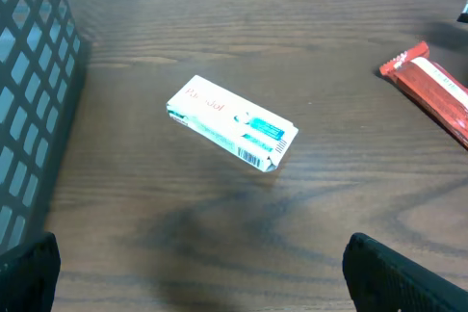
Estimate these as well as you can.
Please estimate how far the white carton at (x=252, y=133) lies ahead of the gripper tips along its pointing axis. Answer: 20.2 cm.
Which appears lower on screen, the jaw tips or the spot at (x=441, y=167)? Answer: The jaw tips.
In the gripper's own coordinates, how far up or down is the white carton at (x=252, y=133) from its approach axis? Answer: 5.5 cm down.
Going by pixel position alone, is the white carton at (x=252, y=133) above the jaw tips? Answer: Yes.
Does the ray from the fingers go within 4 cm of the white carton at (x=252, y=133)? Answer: No.
